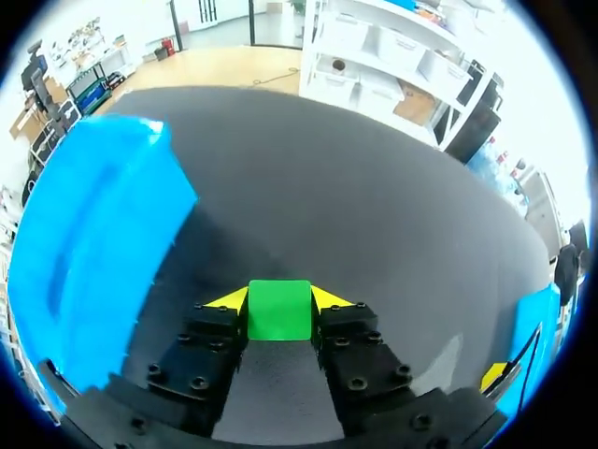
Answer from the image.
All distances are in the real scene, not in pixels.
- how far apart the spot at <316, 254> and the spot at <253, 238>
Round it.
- 4cm
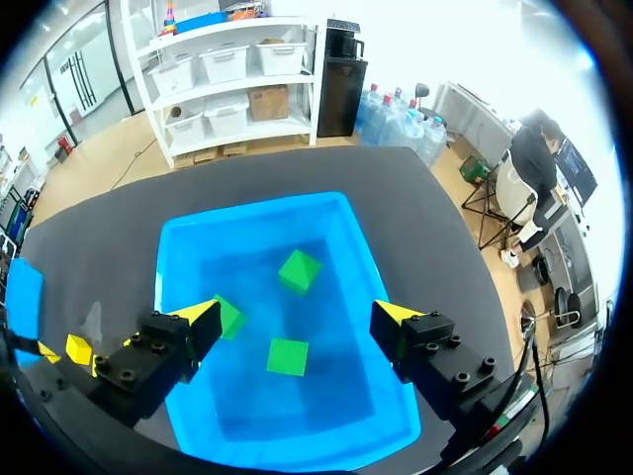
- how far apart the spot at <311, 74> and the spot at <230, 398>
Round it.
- 149cm
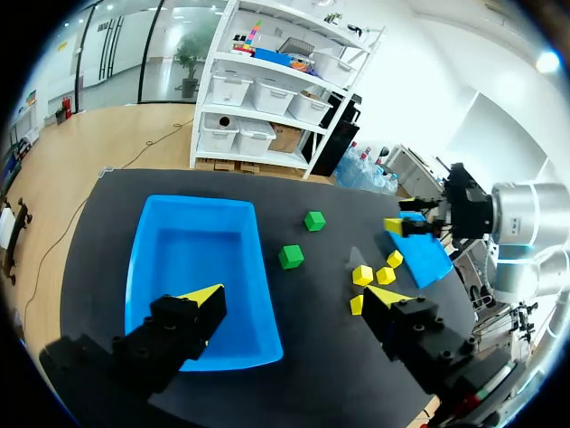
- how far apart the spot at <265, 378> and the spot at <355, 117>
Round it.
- 208cm
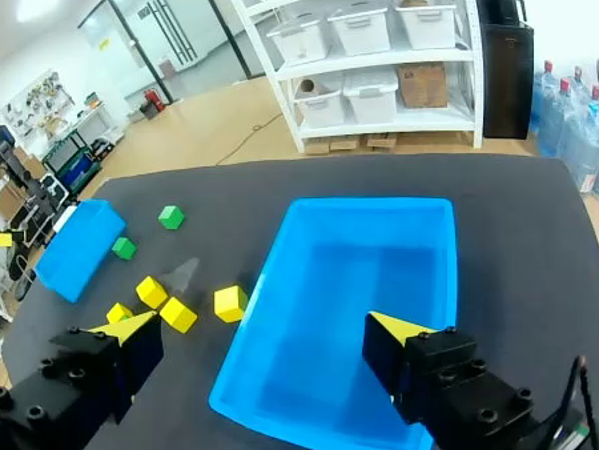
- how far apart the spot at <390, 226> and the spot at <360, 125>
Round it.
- 138cm
